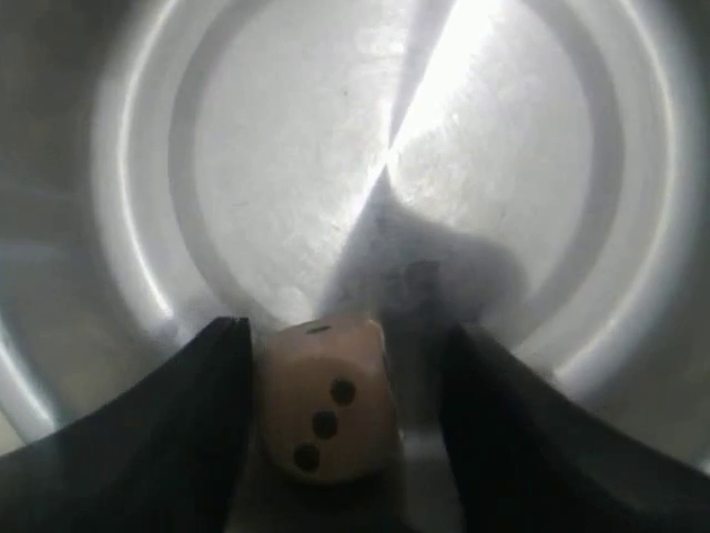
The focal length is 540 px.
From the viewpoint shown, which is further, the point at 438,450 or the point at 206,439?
the point at 438,450

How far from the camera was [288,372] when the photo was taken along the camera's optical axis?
0.338ft

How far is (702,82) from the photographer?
12.9 cm

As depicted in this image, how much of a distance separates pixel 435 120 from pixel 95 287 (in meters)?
0.091

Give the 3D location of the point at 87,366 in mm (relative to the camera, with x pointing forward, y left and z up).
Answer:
(112, 54, -26)

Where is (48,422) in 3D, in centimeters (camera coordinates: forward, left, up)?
(10.2, 5.6, -3.3)

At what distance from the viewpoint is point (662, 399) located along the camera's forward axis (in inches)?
4.72

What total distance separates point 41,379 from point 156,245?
0.151 feet

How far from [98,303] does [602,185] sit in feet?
0.405

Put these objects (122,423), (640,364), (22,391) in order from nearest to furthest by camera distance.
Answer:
(122,423)
(22,391)
(640,364)

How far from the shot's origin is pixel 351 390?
103mm

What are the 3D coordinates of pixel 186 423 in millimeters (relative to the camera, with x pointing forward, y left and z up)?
(80, 24, -26)

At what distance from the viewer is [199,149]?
0.146 metres

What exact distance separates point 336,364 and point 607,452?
0.049 m

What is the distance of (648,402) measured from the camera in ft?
0.400

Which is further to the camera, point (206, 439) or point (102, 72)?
point (102, 72)

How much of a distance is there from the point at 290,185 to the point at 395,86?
1.49 inches

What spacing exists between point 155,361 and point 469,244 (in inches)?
3.21

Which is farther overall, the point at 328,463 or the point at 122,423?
the point at 328,463

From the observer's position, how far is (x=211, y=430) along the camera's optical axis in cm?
9.4

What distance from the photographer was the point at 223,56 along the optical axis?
0.146 meters

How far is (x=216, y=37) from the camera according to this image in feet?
0.474

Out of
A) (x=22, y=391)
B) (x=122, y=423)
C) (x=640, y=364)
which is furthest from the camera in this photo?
(x=640, y=364)
